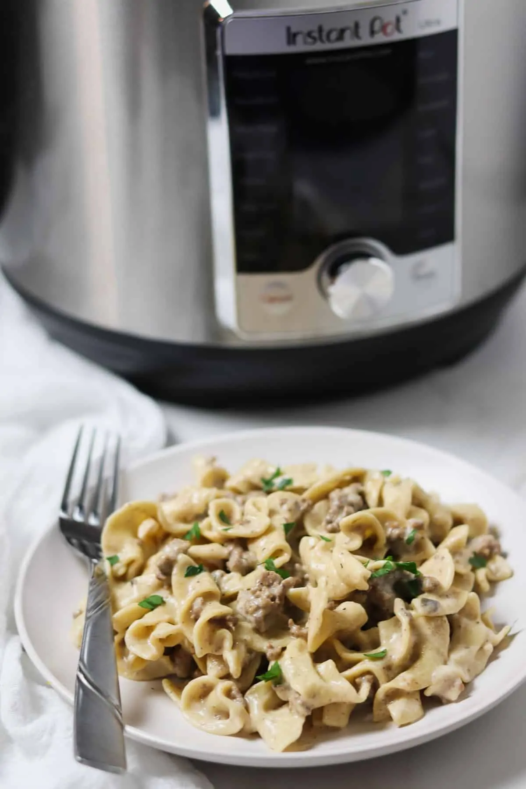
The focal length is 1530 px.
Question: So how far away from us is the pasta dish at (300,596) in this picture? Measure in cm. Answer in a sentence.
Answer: The depth is 64.7 centimeters.

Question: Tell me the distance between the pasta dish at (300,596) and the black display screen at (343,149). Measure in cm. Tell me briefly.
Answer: approx 23.7 centimeters

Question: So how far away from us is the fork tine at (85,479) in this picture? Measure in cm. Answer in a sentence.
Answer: Its depth is about 75.6 centimeters.

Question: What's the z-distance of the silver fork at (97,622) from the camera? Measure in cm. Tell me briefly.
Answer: About 64.4 centimeters from the camera.

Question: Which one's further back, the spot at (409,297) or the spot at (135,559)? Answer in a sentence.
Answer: The spot at (409,297) is more distant.

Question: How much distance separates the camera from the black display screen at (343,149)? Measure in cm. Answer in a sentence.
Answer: That's 75.8 centimeters.

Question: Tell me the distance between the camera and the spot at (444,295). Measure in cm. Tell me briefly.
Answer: Approximately 81.2 centimeters.

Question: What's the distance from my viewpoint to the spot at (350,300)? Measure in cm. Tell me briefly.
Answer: Close to 79.1 centimeters.

